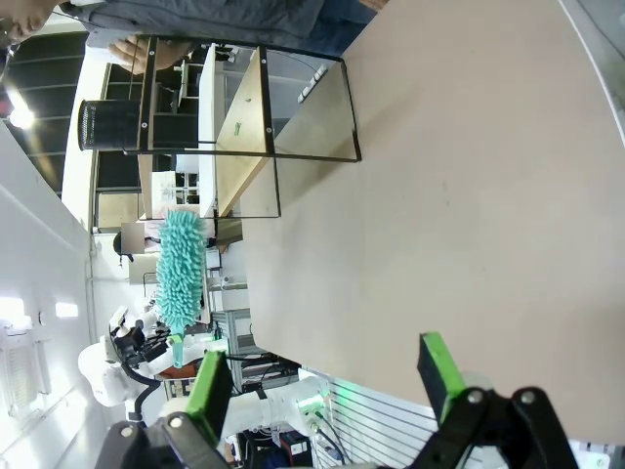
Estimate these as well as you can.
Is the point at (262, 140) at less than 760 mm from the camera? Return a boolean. true
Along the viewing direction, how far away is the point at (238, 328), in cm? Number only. 255
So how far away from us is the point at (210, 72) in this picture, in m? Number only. 2.16
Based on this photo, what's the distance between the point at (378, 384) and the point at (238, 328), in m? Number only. 2.16
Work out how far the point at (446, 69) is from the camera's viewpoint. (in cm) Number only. 37
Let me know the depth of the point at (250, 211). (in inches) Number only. 46
